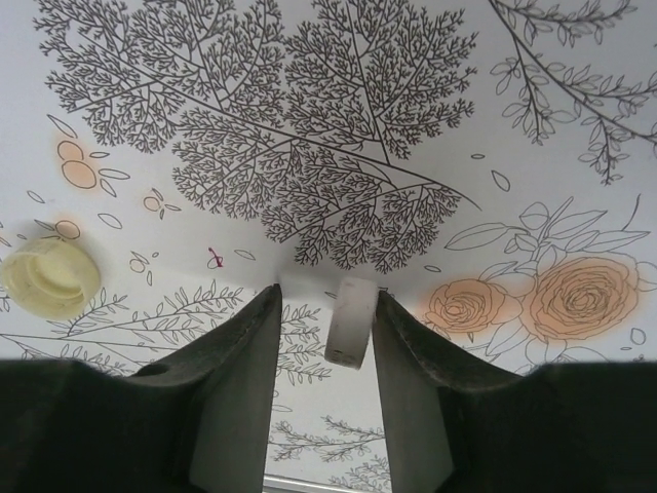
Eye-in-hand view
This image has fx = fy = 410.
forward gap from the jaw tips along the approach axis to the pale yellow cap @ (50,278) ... 0.008 m
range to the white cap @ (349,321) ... 0.134 m
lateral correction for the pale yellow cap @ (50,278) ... left
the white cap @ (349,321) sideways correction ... 0.008 m to the right
